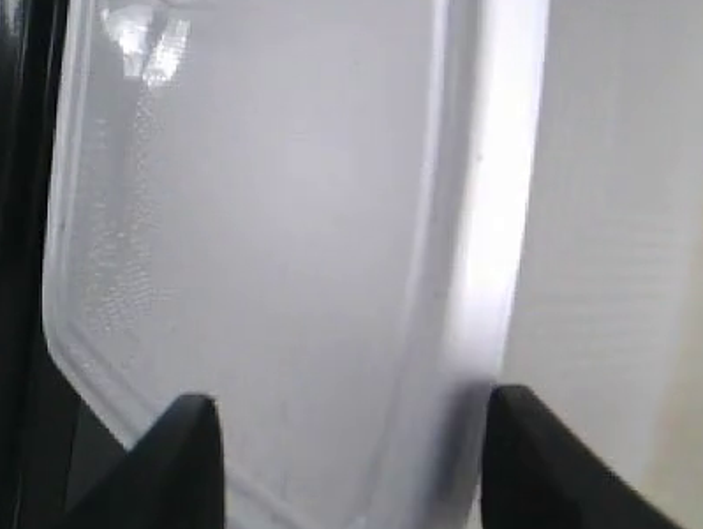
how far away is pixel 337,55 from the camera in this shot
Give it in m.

Roughly 0.154 m from the viewpoint.

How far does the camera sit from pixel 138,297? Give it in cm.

22.0 cm, roughly.

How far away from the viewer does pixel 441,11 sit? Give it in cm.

13.1 cm or so.

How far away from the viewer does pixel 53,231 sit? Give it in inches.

It's 10.8 in away.

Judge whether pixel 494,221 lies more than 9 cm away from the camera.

yes

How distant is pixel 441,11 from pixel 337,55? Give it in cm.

roughly 2.8 cm

